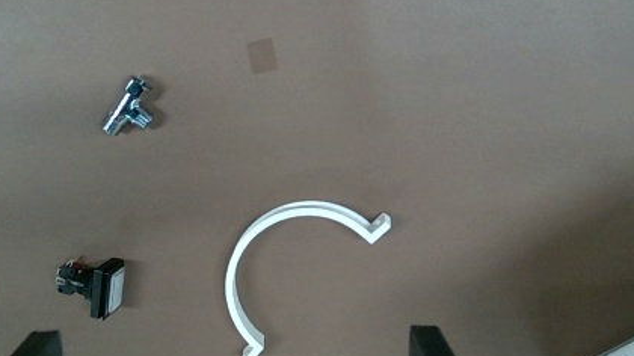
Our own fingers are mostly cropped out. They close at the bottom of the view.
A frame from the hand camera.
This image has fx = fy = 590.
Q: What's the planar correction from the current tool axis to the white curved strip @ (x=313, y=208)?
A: Go 4.4 centimeters right and 5.6 centimeters down.
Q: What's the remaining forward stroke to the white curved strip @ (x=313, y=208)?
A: I'd say 37.9 centimeters.
